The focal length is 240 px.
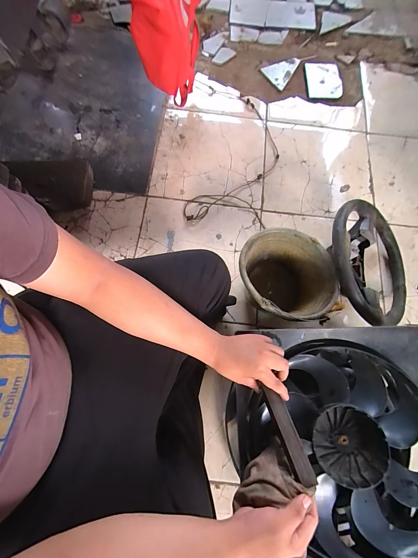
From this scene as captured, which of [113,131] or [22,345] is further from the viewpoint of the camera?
[113,131]

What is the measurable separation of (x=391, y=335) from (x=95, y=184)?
0.933m

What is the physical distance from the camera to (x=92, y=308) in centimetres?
40.8

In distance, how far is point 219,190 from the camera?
2.755 feet

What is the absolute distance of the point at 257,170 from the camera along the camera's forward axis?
848mm

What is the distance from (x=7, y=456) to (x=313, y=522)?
17.01 inches

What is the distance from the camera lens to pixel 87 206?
2.504ft

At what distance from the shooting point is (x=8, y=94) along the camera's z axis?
2.768 ft

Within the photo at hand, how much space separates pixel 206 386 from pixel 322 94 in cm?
108.2

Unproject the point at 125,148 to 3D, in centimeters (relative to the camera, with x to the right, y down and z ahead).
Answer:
(-28.6, -44.8, 84.2)

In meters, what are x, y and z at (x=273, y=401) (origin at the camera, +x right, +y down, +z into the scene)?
(0.120, 0.226, 0.452)

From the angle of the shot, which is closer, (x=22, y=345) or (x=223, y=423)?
(x=22, y=345)

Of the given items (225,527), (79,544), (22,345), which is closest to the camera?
(22,345)

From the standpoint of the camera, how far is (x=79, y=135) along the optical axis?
841mm

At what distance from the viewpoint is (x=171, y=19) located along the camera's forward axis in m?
0.497

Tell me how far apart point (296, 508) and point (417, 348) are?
1.294 feet

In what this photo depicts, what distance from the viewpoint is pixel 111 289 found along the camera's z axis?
393mm

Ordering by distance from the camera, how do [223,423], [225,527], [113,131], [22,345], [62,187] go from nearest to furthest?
[22,345], [225,527], [223,423], [62,187], [113,131]

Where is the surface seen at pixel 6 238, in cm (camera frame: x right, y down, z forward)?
(-21.7, -4.4, 26.2)

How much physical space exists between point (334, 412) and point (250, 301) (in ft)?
1.120

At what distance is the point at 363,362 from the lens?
0.533 metres

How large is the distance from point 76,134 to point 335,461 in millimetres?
1173

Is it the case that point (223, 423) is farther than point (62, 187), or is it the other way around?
point (62, 187)
